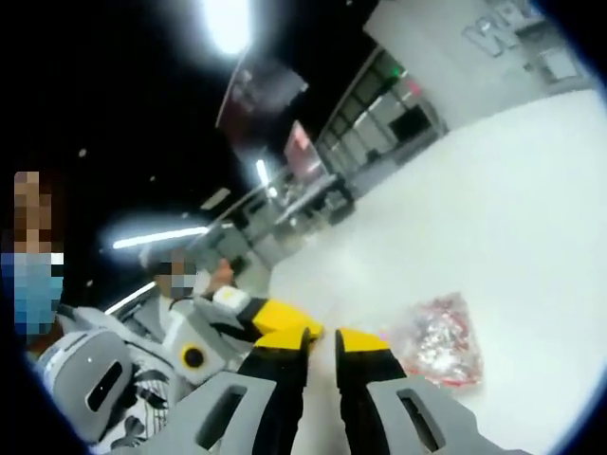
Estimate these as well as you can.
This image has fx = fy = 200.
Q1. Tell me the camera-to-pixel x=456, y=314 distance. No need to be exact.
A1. 12 cm

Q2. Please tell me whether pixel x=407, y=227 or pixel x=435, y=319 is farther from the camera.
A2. Pixel x=407, y=227

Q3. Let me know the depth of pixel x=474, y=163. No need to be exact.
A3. 31 cm

